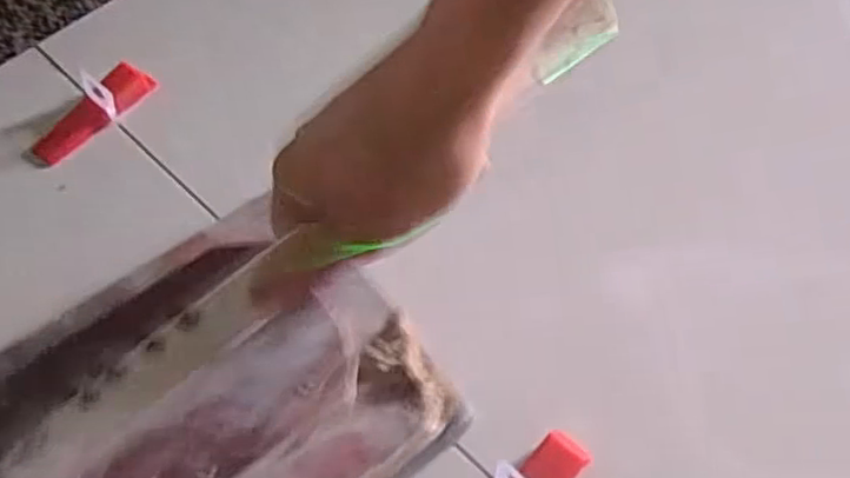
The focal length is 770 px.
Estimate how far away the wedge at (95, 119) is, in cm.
48.5
